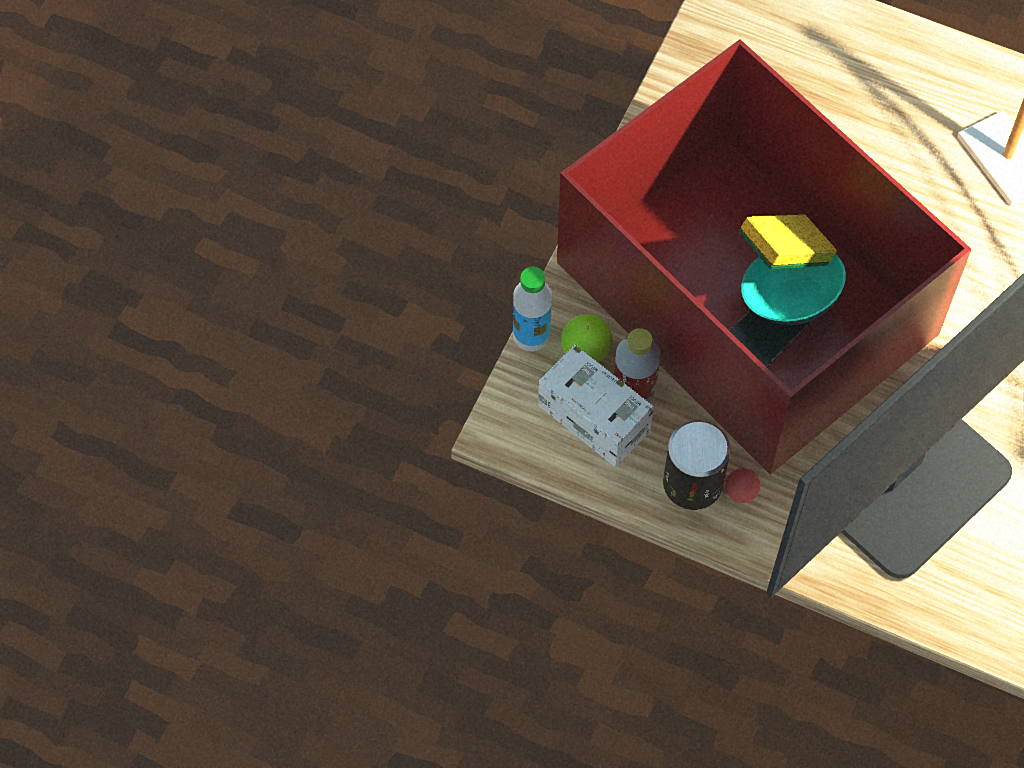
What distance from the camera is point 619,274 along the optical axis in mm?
2716

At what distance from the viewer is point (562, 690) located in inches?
138.58

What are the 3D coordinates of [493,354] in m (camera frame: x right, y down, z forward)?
(-0.032, -0.051, 3.787)

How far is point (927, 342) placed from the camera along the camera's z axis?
2.802 meters

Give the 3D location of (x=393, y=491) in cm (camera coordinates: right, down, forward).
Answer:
(-19.8, 17.9, 367.3)

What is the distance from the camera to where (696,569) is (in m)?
3.612

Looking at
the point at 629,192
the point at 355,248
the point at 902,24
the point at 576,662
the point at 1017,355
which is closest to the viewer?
the point at 1017,355

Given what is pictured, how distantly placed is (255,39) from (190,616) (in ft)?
3.722

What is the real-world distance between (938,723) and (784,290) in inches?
39.24

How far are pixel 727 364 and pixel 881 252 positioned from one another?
1.010ft

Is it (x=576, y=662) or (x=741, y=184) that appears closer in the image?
(x=741, y=184)

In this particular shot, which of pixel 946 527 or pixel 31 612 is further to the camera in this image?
pixel 31 612

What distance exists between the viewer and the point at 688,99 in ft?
9.061

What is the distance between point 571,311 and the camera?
2.830 meters

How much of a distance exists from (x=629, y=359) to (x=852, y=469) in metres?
0.391

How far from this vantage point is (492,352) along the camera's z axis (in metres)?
3.789

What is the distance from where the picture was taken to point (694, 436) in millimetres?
2630
